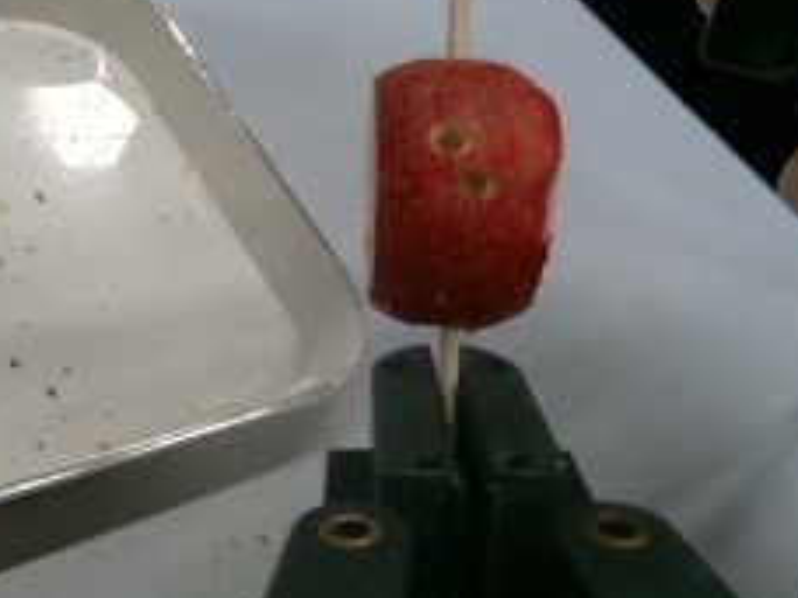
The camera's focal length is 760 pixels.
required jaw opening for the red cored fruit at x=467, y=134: 1.7 centimeters
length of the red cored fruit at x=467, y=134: 2.5 centimeters
